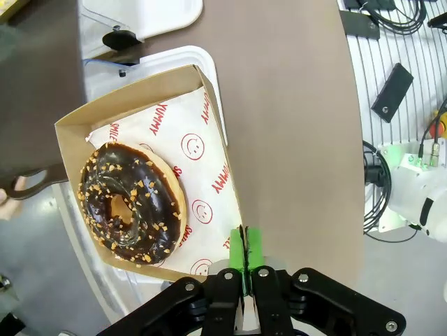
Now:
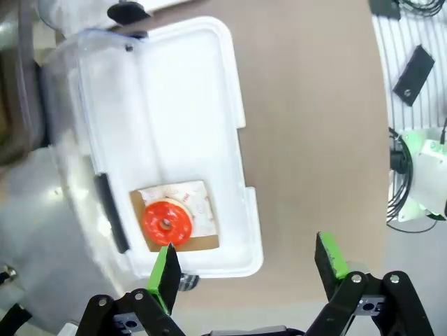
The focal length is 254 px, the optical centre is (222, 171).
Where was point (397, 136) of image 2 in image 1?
[375, 151]
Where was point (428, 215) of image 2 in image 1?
[409, 226]
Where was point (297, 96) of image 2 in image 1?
[274, 118]
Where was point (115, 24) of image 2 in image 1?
[109, 49]
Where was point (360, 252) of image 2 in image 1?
[338, 261]
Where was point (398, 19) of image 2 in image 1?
[377, 39]
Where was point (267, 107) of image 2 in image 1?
[246, 128]
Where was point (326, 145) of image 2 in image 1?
[301, 162]
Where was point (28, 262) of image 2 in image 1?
[22, 271]
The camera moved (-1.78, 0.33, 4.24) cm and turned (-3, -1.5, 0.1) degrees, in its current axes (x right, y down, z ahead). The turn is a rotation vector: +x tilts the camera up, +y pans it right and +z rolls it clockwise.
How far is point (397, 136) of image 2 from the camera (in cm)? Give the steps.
Same point in image 1: (375, 151)
Lens distortion: too large to triangulate
Estimated depth ≈ 48.0 cm
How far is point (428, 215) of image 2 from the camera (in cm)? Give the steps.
Same point in image 1: (409, 226)
Lens distortion: too large to triangulate
Estimated depth ≈ 53.7 cm
